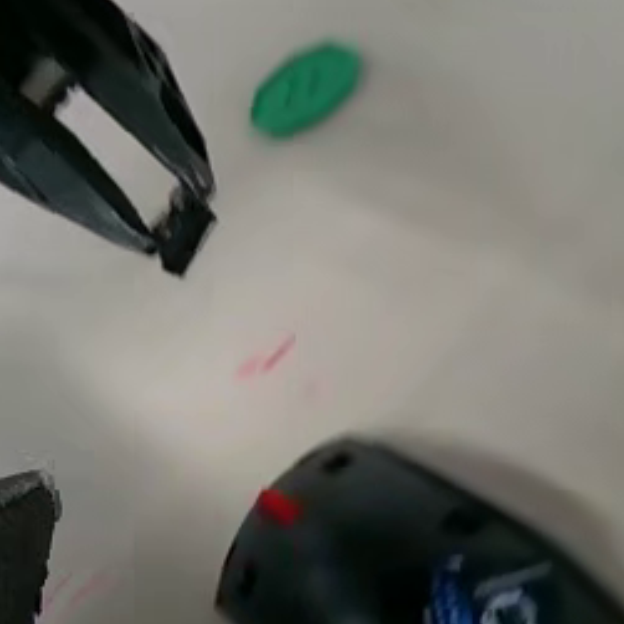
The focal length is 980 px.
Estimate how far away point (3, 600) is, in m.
0.087
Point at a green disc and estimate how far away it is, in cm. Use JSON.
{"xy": [312, 83], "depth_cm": 38.0}
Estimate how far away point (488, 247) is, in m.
0.287
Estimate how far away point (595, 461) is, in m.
0.232
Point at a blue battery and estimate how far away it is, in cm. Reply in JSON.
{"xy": [451, 610], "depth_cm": 20.5}
